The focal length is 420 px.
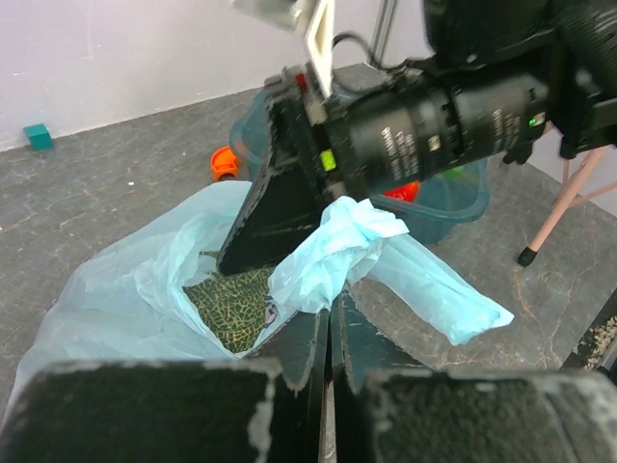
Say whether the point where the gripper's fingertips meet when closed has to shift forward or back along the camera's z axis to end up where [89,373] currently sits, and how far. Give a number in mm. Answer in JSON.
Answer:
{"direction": "back", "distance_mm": 115}

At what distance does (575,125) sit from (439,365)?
32.9 cm

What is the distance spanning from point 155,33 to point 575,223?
739 millimetres

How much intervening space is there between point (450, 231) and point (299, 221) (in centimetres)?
43.3

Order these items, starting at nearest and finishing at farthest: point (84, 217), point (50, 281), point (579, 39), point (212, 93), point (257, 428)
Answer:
point (257, 428) → point (579, 39) → point (50, 281) → point (84, 217) → point (212, 93)

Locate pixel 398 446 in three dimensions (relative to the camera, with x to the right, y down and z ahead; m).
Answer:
(0.006, 0.015, 0.029)

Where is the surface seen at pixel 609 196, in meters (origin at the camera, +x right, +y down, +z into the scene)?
(0.541, -0.063, 0.710)

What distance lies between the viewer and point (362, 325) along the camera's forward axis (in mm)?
97

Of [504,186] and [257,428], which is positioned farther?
[504,186]

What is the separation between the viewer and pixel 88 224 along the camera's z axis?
0.538 meters

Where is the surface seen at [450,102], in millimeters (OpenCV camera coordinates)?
(72, -65, 208)

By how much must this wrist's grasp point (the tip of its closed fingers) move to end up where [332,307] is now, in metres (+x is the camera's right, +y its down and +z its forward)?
(-0.002, 0.001, -0.037)

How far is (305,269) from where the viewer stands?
116 mm

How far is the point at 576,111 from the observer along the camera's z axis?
198mm

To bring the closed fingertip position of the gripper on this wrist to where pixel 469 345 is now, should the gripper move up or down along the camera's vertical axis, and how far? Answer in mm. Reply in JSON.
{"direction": "down", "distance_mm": 116}

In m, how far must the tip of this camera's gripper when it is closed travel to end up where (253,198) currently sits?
0.105

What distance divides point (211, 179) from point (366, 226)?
530mm

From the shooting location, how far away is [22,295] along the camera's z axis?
459mm

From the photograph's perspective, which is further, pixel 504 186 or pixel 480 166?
pixel 504 186

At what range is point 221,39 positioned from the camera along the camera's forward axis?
0.728 m

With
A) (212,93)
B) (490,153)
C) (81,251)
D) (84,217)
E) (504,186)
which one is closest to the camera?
(490,153)

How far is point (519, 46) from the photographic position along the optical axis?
0.613 ft

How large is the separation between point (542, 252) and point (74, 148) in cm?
71.6

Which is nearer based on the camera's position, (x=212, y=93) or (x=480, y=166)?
(x=480, y=166)

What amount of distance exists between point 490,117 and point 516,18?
46mm

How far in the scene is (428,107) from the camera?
20.9cm

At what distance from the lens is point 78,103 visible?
64.1cm
